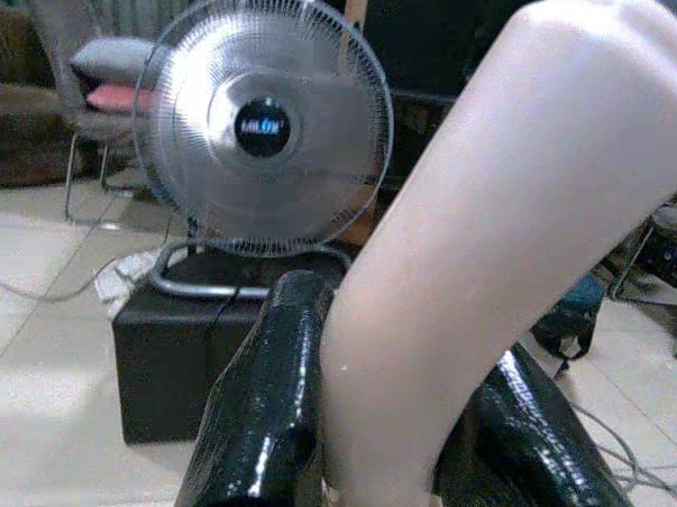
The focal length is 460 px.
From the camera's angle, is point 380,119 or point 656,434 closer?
point 380,119

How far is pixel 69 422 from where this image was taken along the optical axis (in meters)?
0.864

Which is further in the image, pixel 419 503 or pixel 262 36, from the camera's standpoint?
pixel 262 36

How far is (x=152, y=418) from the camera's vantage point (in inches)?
32.38

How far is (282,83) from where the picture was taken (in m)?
0.737

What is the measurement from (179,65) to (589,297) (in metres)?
0.971

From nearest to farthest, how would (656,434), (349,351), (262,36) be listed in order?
(349,351) < (262,36) < (656,434)

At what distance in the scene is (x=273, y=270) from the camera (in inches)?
33.67

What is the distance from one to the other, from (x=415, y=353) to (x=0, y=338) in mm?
1266

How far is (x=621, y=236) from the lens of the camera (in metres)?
0.074

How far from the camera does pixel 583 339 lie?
106.0cm

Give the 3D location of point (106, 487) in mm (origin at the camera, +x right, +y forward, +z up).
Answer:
(-396, 767, -399)

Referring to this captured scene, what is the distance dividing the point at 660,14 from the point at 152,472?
0.929 meters

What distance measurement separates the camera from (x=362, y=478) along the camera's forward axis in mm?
66

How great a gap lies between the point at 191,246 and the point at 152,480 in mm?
433

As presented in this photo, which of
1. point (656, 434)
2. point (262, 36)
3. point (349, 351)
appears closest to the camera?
point (349, 351)

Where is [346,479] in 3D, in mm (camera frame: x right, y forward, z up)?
(1, 67, -33)

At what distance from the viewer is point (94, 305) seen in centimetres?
118.5

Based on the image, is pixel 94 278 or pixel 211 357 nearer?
pixel 211 357

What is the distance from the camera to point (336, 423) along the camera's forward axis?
0.213 ft

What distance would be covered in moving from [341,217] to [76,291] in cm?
85.5

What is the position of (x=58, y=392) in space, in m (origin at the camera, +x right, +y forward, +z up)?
(-0.573, 0.920, -0.284)
